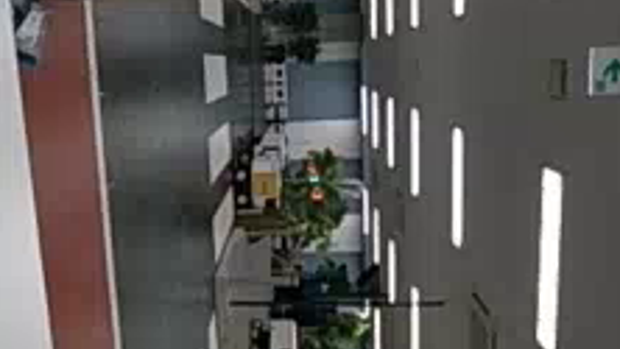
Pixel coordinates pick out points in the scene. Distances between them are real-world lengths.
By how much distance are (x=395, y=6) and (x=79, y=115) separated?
5.750m

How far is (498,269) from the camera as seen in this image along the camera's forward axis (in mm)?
5420

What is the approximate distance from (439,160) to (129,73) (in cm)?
434.5

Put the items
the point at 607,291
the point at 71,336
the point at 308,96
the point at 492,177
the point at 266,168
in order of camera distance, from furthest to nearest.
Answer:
the point at 308,96, the point at 266,168, the point at 492,177, the point at 607,291, the point at 71,336

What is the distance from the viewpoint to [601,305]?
373.6 cm

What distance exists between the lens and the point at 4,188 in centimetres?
46.9

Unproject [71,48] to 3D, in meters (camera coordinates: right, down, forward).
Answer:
(-1.143, -0.604, 2.757)

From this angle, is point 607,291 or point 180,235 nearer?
point 607,291

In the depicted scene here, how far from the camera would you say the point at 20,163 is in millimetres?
499

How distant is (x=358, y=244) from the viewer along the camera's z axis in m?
7.921

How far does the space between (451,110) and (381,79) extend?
69.74 inches

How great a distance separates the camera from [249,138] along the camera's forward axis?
305.03 inches

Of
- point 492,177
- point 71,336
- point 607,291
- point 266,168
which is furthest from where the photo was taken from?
point 266,168

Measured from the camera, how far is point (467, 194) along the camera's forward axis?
6.237 m

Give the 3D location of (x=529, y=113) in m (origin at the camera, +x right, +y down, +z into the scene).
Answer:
(1.556, -0.448, 4.614)

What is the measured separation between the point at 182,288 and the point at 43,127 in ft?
8.325

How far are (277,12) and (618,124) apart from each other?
18.931ft

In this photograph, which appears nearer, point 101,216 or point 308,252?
point 101,216

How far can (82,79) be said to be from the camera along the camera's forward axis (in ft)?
9.462

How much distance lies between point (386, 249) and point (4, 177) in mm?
7547

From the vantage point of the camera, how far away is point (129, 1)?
3601 millimetres

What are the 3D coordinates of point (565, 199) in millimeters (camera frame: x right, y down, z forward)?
(1605, 157, 4120)
